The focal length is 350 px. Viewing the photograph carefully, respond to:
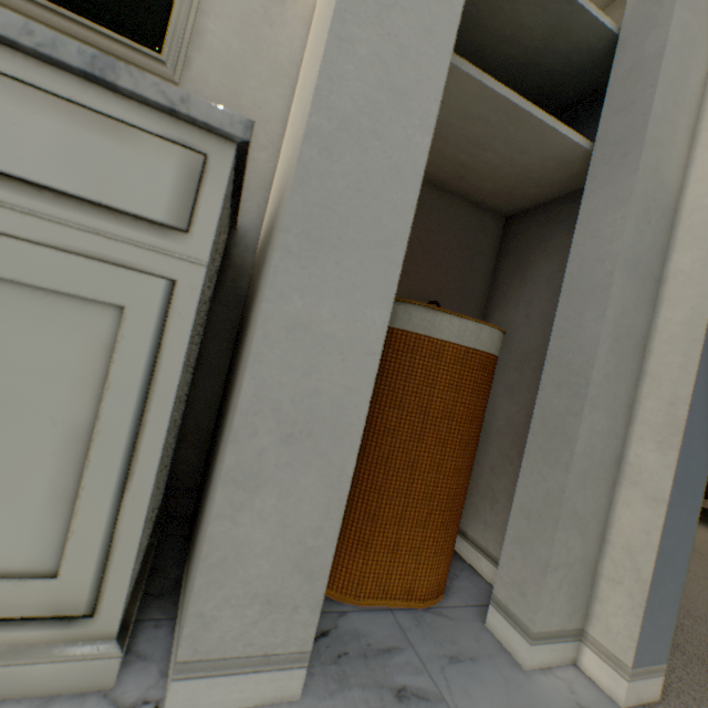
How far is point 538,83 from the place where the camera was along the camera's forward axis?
3.57 feet

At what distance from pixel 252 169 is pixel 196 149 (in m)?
0.55

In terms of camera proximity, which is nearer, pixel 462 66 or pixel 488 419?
pixel 462 66

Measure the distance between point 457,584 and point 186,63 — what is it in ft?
5.21

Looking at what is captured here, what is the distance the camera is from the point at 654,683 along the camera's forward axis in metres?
0.73

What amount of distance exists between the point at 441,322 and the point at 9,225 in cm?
75

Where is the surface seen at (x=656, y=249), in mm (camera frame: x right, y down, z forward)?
(676, -234, 791)

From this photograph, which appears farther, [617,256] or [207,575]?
[617,256]

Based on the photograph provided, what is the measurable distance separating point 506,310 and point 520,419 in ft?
1.25

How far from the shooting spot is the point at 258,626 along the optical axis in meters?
0.53

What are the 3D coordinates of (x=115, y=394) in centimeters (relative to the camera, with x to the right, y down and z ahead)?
(-34, 6, 50)

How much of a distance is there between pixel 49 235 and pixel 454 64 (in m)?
0.81

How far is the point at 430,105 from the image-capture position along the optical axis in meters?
0.57

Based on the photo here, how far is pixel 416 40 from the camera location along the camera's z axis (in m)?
0.55

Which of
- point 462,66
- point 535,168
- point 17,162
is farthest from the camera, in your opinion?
point 535,168

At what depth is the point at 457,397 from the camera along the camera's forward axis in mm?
851

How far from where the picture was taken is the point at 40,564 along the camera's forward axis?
490mm

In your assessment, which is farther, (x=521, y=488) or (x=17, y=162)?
(x=521, y=488)

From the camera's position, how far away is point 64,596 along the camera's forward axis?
496mm

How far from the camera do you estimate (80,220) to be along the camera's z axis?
1.55 feet

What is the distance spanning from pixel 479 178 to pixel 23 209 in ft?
3.68

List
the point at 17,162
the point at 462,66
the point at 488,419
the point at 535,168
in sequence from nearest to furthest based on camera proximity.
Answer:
the point at 17,162
the point at 462,66
the point at 535,168
the point at 488,419

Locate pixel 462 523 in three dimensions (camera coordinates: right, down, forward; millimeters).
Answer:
(364, 568, 1184)
